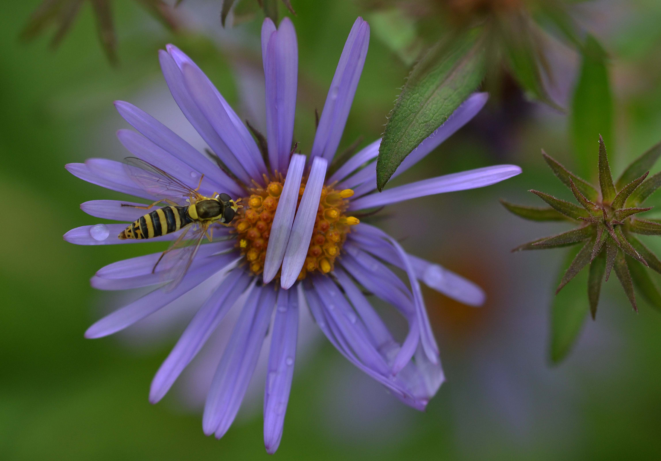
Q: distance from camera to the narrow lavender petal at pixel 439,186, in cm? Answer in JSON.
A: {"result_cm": 5.6}
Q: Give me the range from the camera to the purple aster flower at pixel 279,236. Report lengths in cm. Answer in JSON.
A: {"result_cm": 5.4}
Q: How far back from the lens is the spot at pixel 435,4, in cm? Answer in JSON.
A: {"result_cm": 6.8}
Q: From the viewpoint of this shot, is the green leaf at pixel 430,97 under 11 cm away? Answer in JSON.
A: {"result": true}
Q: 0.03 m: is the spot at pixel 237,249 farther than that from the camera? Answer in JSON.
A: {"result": true}
